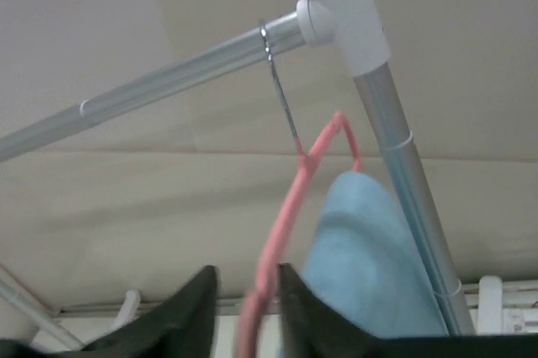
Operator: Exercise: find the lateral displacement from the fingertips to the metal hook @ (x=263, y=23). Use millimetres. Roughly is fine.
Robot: right 7 millimetres
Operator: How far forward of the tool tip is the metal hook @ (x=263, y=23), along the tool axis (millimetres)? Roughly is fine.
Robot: approximately 144 millimetres
